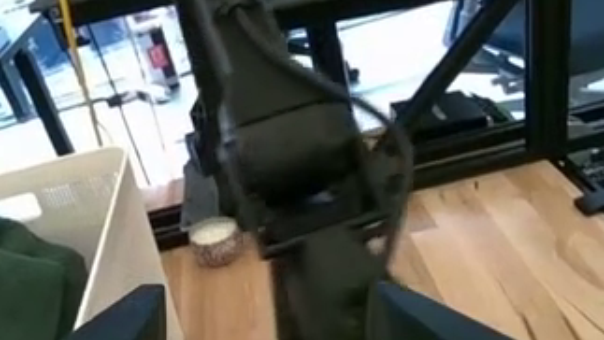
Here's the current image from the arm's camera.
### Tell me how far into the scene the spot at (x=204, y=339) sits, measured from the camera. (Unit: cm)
61.7 centimeters

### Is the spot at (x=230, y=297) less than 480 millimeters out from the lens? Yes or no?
no

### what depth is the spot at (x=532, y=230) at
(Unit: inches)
26.9 inches

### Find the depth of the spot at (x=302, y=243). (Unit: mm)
334 millimeters

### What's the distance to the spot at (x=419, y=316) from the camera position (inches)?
3.5 inches

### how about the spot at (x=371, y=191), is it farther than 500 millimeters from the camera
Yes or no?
no

